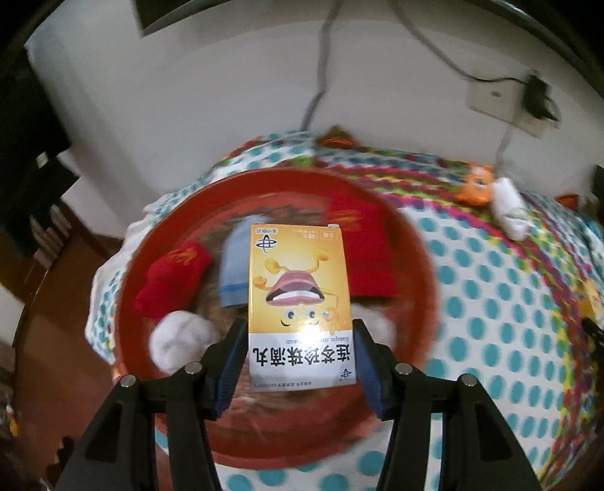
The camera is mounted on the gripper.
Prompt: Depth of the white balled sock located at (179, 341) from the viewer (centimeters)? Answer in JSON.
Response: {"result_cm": 15.8}

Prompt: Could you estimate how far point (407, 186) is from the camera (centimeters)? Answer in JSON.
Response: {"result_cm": 29.3}

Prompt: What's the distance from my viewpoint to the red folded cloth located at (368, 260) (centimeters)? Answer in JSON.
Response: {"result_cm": 19.2}

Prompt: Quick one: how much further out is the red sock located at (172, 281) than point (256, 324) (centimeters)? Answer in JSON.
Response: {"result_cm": 10.0}

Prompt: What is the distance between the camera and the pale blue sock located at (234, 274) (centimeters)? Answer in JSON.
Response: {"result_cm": 20.6}

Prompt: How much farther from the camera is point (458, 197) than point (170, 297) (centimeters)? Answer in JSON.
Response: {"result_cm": 7.0}

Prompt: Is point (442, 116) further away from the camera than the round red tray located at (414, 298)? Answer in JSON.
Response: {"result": true}

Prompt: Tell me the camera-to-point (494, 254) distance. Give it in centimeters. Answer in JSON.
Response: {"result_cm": 21.1}

